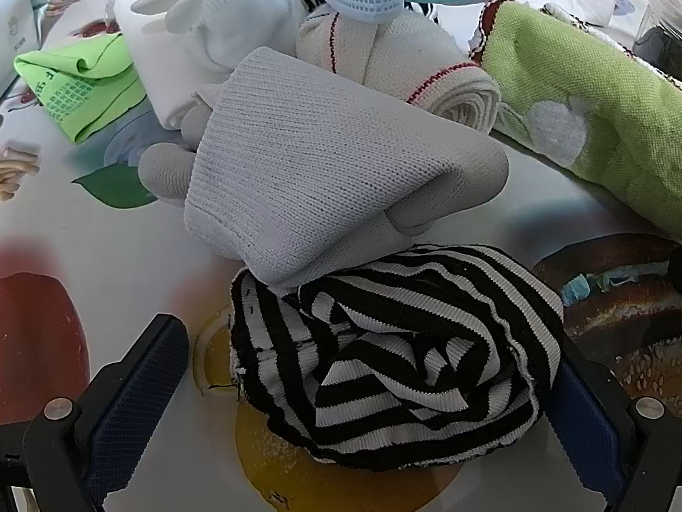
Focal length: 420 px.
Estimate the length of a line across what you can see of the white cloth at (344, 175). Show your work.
Actual size ≈ 4.6 cm
Edges: (301, 283), (378, 92)
Apparent size = √((378 − 301)² + (283 − 92)²) = 206 px
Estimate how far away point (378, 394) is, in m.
0.087
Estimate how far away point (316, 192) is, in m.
0.083
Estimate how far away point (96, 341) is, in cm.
11.0
